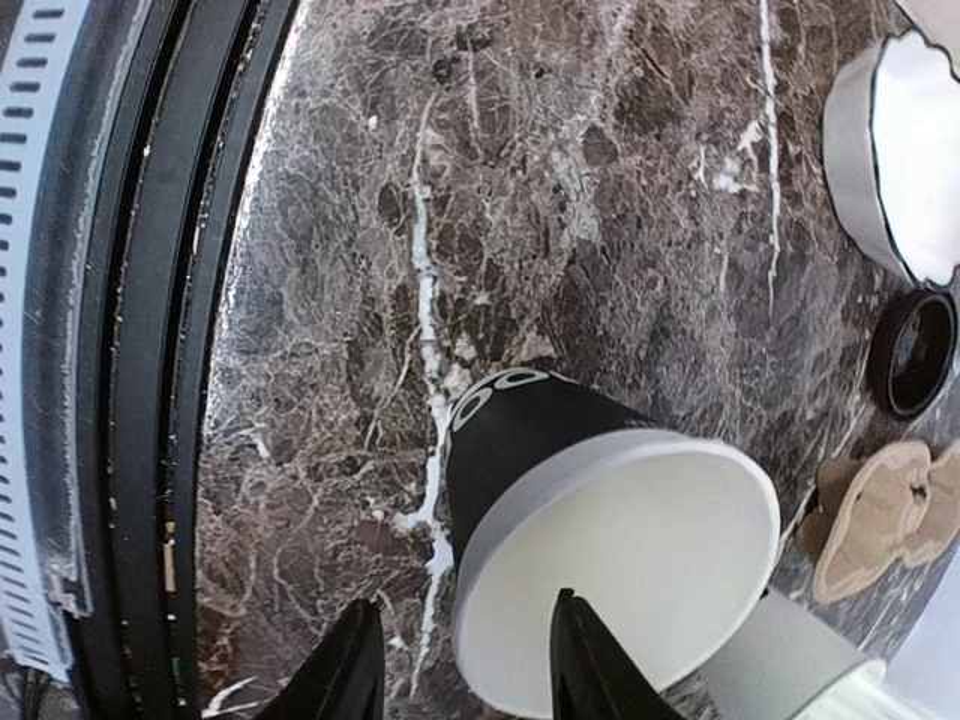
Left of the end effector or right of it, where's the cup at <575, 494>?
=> right
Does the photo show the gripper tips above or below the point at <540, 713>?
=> above
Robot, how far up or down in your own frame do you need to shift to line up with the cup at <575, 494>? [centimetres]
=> 2.1 up
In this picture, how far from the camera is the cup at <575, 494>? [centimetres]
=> 9.8
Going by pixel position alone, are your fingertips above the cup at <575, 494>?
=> no
